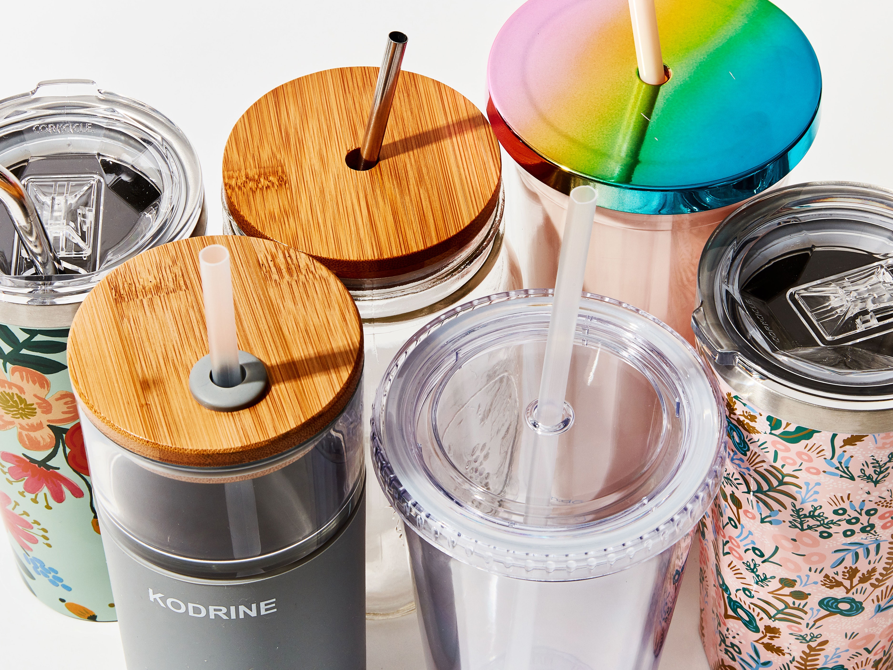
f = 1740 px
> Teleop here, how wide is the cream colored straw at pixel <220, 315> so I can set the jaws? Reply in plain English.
Probably around 0.8 centimetres.
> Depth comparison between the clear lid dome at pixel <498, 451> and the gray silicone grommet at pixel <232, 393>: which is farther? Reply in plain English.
Probably the clear lid dome.
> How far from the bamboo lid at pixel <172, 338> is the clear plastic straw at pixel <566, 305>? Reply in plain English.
Roughly 11.3 centimetres.
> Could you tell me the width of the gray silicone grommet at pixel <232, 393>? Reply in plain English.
My estimate is 2.1 centimetres.
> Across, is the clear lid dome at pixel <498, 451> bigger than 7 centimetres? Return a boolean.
true
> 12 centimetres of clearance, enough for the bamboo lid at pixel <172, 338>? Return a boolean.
true
